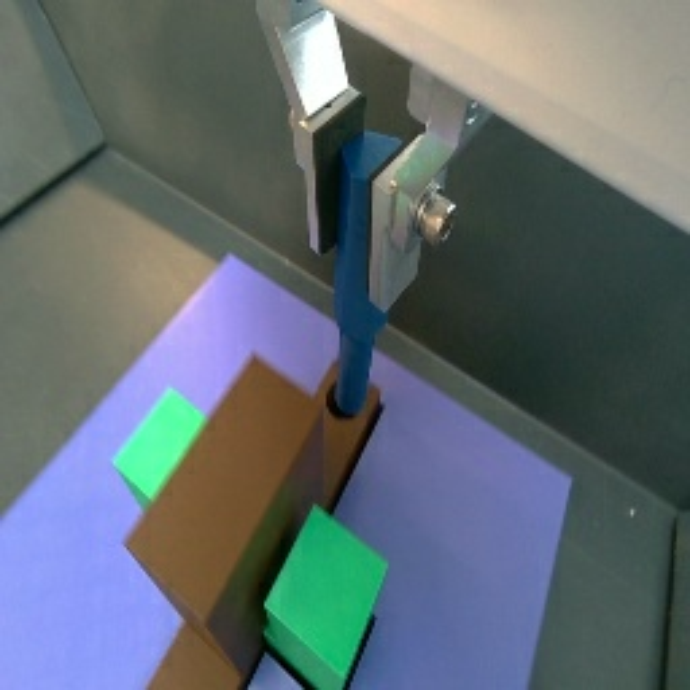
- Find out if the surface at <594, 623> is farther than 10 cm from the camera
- Yes
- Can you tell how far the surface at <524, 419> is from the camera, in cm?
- Along the camera's viewing axis, the surface at <524, 419> is 29.6 cm out.
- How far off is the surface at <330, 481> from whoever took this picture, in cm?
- In camera coordinates, the surface at <330, 481> has a depth of 20.2 cm.
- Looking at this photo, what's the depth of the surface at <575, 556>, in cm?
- In this image, the depth of the surface at <575, 556> is roughly 25.3 cm.
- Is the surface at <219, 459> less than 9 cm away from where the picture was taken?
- No
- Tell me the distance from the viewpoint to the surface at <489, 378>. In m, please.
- The camera is separated from the surface at <489, 378> by 0.303 m.
